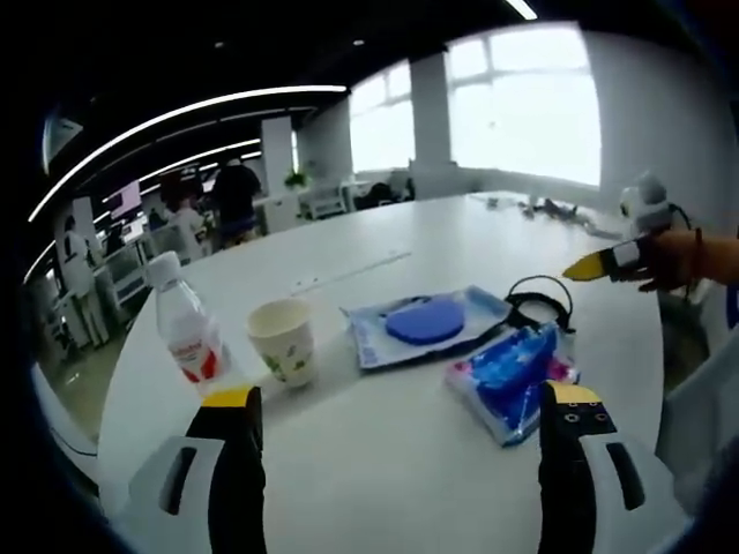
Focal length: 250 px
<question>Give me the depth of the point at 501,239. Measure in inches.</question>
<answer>25.2 inches.</answer>
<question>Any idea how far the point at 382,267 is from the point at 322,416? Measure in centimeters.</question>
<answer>35.0 centimeters.</answer>
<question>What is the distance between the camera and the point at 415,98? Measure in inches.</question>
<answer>101.0 inches.</answer>
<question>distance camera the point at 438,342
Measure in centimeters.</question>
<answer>28.8 centimeters.</answer>
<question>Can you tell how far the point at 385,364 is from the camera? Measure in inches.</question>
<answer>10.1 inches.</answer>
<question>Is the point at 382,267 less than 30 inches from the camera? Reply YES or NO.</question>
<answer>YES.</answer>
